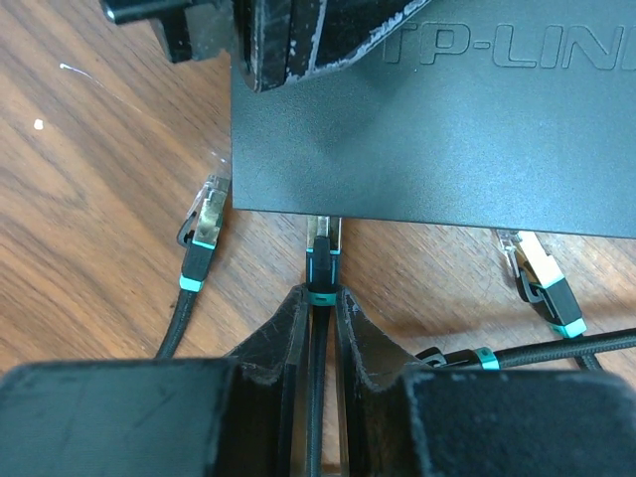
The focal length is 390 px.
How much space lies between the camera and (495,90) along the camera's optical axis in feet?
0.34

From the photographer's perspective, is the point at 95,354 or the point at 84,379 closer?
the point at 84,379

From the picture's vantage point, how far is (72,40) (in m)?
0.14

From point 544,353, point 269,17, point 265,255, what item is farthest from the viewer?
point 265,255

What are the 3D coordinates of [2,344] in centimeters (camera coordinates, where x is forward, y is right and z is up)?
(18.4, -15.4, -4.7)

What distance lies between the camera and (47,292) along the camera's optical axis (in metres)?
0.17

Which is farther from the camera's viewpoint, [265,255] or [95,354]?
[95,354]

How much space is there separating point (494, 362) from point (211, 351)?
0.11 metres

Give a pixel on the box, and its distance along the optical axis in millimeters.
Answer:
[447,128], 109 millimeters

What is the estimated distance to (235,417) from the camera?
33mm

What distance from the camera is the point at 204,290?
6.34 inches

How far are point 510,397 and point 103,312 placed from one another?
7.09 inches

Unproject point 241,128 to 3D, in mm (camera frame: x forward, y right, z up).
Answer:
(117, -25, 35)

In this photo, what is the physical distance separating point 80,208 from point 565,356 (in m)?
0.19

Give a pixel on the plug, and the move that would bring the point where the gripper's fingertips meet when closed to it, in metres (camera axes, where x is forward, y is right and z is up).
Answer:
[323,260], offset (-0.016, 0.001, 0.012)

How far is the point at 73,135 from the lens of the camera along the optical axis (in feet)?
0.50

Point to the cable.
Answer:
(316,437)

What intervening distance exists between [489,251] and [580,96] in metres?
0.06

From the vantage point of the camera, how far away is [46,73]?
14.6 cm

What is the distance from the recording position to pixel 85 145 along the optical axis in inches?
5.96
